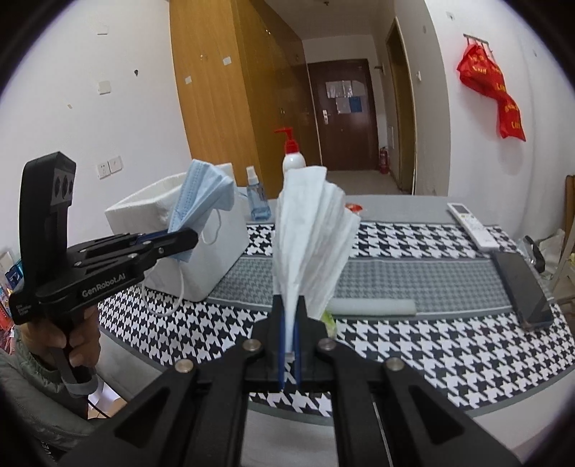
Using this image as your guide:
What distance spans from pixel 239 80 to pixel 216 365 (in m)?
1.62

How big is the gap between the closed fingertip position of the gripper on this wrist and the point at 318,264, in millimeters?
30

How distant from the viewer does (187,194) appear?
0.604 feet

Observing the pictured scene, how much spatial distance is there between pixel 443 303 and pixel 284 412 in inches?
8.70

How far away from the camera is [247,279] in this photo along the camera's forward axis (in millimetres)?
334

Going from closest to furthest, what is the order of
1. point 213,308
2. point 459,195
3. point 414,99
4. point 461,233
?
point 213,308, point 461,233, point 459,195, point 414,99

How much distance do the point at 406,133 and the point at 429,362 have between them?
2774 mm

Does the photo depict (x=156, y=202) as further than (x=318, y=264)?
Yes

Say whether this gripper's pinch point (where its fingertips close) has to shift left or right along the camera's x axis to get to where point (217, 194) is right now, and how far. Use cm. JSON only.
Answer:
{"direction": "left", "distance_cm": 6.3}

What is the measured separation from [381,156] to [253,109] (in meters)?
2.68

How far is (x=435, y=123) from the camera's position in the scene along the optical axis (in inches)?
42.57

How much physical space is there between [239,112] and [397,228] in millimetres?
1378

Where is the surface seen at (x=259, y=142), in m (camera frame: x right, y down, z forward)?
(-0.203, -0.737, 1.462)

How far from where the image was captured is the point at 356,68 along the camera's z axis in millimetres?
2635

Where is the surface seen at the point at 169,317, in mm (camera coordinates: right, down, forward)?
(-176, 107, 281)

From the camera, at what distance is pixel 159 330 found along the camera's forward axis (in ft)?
0.84

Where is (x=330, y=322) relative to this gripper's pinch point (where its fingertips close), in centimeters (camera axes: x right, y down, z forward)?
(4.1, 4.1, 7.6)

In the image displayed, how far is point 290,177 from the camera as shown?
14.2cm

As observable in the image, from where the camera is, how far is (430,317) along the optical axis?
0.21 metres

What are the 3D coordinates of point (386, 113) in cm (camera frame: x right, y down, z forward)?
(156.1, -207.7, 277.8)

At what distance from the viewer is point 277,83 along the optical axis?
171.1 centimetres

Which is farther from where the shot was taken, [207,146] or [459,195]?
[207,146]

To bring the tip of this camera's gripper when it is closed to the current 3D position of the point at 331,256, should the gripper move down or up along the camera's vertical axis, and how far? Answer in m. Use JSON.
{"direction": "up", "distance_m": 0.029}

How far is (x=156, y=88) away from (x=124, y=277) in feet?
5.63

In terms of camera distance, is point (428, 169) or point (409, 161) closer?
point (428, 169)

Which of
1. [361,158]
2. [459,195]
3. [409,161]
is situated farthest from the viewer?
[361,158]

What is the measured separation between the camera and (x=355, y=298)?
26.2 cm
